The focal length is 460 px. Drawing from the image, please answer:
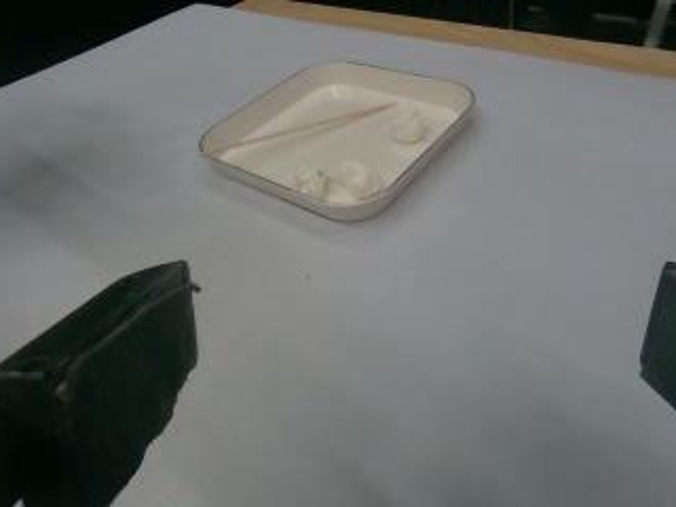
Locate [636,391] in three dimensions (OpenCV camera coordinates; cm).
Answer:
(11.4, 5.3, 16.6)

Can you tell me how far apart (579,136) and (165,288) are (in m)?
0.290

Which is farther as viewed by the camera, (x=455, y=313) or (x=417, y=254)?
(x=417, y=254)

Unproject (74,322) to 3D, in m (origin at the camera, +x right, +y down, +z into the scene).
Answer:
(-0.035, 0.009, 0.064)

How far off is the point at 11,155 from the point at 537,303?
16.11 inches

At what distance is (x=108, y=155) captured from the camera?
36.2 centimetres

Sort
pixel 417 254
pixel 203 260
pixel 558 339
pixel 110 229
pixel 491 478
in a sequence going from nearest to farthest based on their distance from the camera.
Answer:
1. pixel 491 478
2. pixel 558 339
3. pixel 417 254
4. pixel 203 260
5. pixel 110 229

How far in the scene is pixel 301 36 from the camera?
47.8 cm

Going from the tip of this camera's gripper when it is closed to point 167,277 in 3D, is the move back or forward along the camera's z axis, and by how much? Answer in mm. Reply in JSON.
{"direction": "back", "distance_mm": 35}

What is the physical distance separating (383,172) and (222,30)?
1.157 feet

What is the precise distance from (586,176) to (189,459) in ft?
0.815

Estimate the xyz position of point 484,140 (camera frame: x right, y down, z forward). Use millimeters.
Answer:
(98, -75, 298)

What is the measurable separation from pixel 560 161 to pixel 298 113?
0.642ft

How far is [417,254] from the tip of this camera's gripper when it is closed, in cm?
12.8

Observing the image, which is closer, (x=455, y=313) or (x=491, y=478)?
(x=491, y=478)

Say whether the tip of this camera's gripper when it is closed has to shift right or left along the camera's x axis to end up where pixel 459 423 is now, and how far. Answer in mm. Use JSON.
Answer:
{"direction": "right", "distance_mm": 29}

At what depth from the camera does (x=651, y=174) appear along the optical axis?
0.816ft

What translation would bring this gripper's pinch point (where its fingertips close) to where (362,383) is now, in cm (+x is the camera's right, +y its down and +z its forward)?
(-0.7, 4.7, 7.9)

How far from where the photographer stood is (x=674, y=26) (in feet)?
5.185

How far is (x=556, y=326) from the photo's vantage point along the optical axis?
19.3cm

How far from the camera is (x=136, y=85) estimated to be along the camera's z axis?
44.9cm

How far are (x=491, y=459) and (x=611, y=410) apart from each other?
0.050 metres

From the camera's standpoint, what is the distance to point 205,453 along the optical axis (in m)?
0.182

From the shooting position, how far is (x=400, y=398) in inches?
7.20

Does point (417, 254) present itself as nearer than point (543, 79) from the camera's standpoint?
Yes

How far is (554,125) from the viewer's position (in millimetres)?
297

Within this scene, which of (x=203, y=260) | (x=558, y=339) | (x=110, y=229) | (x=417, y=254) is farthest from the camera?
(x=110, y=229)
